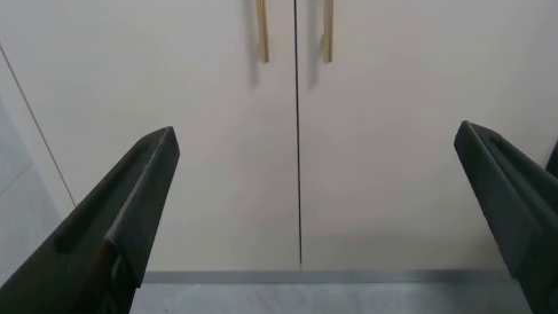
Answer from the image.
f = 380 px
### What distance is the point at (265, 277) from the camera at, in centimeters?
Roughly 79.7 cm

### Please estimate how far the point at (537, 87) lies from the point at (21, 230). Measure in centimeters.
Roughly 75.5 cm

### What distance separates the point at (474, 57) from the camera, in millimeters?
Roughly 456 mm

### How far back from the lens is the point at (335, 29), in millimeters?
Roughly 444 mm

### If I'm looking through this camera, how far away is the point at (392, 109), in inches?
Roughly 19.9 in

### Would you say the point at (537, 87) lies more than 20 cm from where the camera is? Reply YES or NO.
YES

